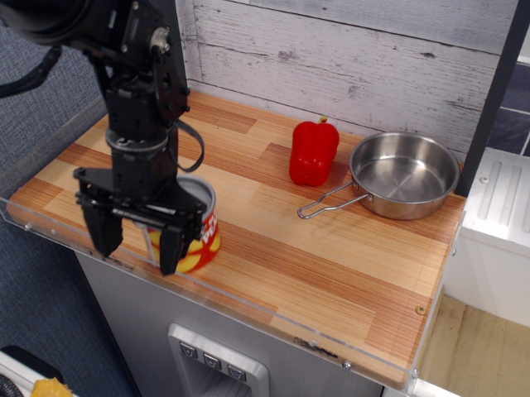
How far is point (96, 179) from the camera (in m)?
0.36
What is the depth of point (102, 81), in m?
0.31
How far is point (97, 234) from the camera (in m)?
0.38
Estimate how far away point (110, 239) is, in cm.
39.0
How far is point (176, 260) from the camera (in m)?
0.36
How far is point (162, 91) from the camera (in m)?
0.30
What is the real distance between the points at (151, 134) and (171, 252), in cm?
9.0
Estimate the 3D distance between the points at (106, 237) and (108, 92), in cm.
12.4
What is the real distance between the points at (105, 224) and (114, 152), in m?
0.07
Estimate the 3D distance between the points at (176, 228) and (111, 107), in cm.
9.2
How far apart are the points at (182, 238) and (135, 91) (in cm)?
10.8
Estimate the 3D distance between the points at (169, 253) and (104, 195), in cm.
6.5
